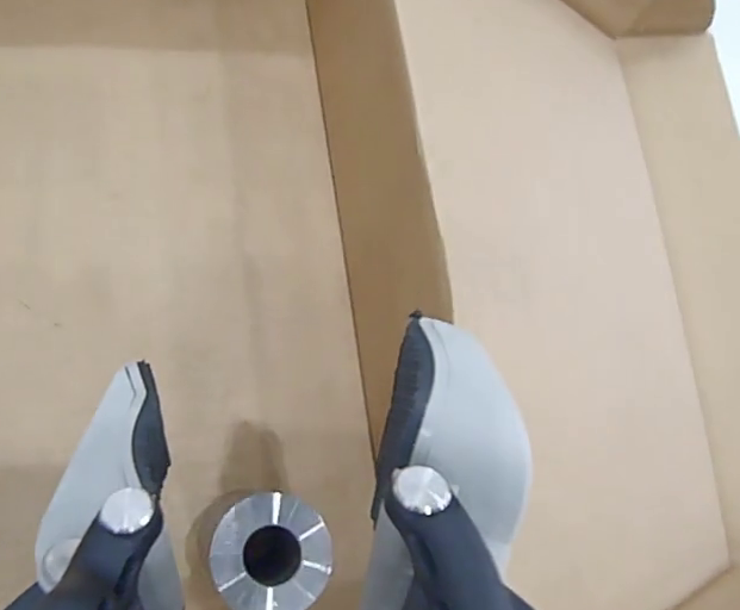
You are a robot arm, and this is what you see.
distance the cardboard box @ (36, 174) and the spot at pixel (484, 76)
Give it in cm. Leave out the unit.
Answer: 17.9
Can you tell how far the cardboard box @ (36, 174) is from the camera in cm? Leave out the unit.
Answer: 21.2
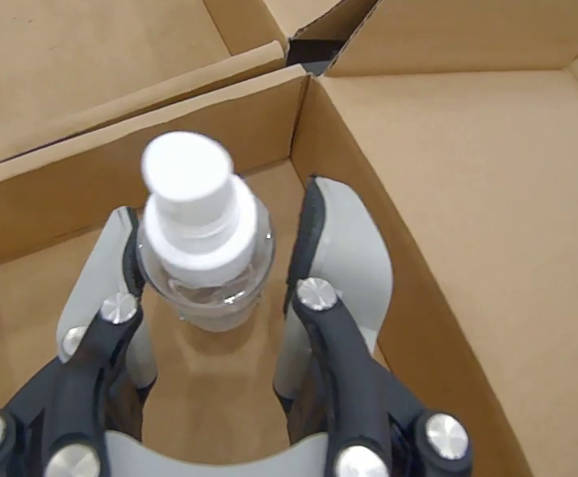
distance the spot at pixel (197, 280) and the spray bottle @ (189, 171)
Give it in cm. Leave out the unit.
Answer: 3.2
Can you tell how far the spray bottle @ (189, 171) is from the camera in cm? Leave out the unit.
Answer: 7.1
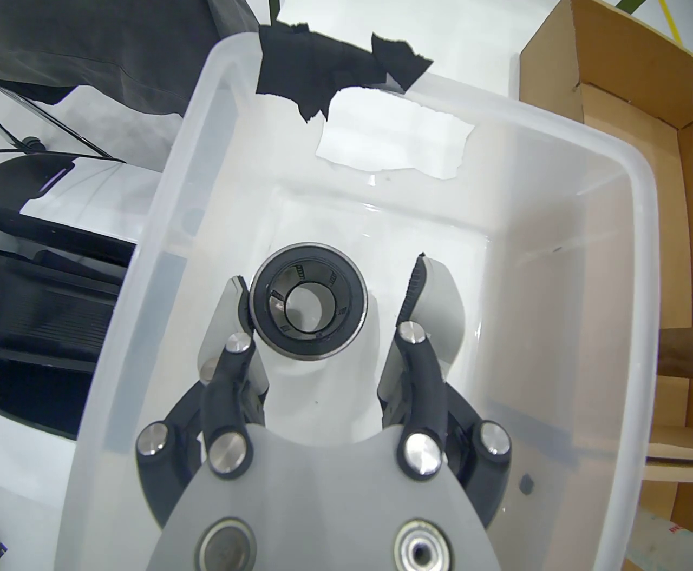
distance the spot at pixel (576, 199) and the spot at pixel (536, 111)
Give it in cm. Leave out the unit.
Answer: 6.0
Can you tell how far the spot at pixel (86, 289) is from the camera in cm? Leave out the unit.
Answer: 43.4
